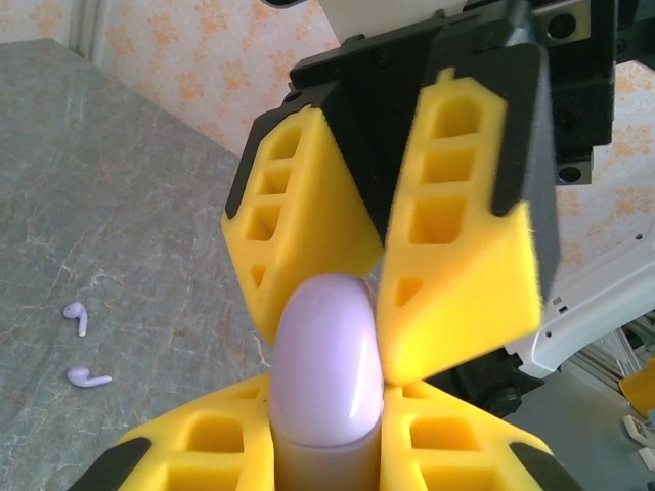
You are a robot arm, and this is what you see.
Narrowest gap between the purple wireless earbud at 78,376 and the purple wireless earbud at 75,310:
35 mm
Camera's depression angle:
34 deg
